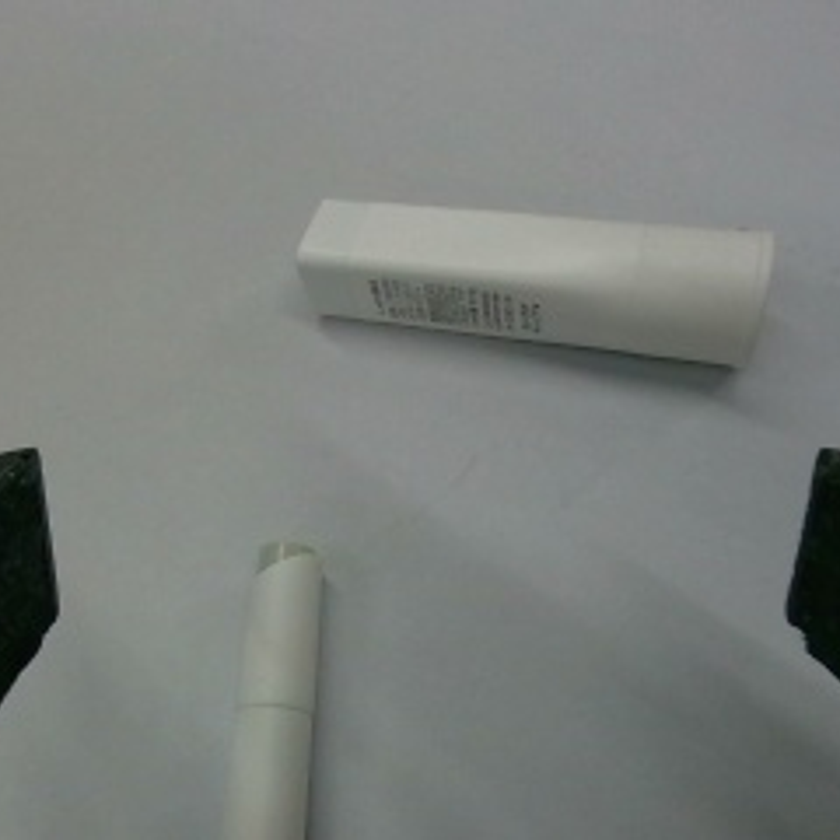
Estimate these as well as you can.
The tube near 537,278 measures 0.024 m across.
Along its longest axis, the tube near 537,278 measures 0.087 m.
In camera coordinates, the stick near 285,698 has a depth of 0.121 m.
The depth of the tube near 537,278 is 0.140 m.
